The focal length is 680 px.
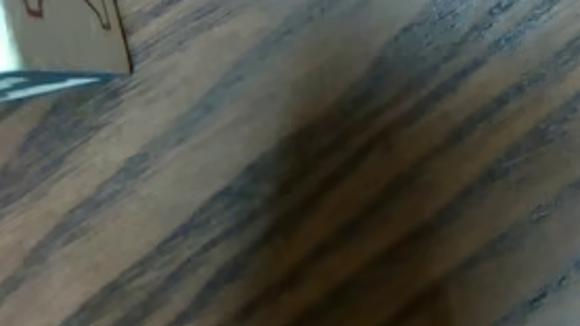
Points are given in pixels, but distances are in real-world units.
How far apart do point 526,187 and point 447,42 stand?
2.4cm

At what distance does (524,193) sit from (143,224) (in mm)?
57

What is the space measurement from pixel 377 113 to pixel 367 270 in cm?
2.3

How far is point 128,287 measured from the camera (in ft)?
0.359

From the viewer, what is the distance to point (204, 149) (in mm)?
105

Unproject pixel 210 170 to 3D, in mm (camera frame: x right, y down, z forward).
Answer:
(-11, 1, 105)

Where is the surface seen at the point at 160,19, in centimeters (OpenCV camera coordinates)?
(-1.8, -2.1, 10.4)

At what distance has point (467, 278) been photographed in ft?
0.324

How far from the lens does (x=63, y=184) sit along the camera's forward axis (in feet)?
0.360

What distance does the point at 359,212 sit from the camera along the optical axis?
0.331ft

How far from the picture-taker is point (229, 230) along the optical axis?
0.105 m

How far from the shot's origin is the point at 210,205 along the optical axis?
10.5 centimetres

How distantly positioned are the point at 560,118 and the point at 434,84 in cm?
1.9

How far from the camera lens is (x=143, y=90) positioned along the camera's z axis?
0.106 m

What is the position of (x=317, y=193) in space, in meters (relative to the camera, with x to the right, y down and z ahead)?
(0.004, 0.004, 0.102)

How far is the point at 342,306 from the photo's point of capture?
0.338ft

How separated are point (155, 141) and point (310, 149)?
2.3 centimetres
